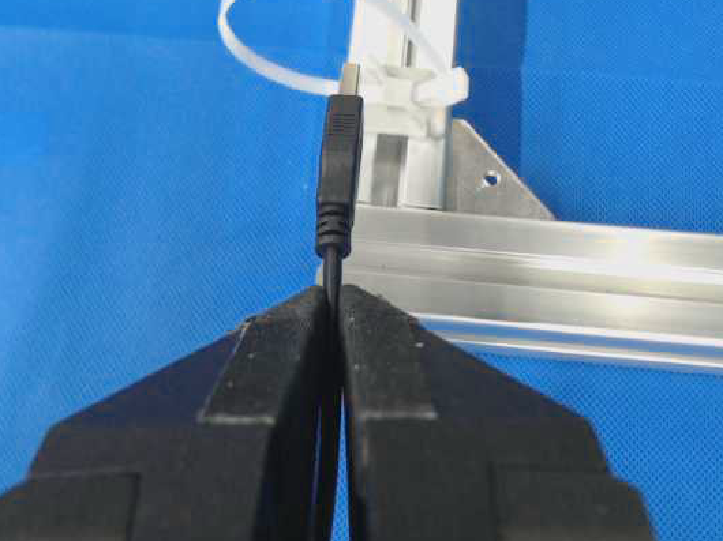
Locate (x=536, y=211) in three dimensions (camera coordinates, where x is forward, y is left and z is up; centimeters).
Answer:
(23.0, -4.5, 1.5)

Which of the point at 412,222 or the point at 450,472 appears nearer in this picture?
the point at 450,472

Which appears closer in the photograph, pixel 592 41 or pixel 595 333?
pixel 595 333

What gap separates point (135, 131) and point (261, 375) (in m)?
0.189

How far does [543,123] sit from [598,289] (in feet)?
0.222

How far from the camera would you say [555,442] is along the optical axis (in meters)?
0.078

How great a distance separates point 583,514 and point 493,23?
0.236 m

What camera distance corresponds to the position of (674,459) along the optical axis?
229 mm

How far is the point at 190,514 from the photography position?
6.7 centimetres

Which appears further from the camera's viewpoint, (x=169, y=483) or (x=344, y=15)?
(x=344, y=15)

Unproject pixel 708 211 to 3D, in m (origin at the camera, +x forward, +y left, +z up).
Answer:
(0.258, -0.100, 0.017)

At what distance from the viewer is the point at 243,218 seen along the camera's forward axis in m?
0.259

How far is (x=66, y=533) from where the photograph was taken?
0.213 feet

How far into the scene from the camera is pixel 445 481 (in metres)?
0.072

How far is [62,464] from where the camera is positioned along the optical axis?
7.3 cm

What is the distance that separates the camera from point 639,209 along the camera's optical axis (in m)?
0.258

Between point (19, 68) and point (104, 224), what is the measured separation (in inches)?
2.49
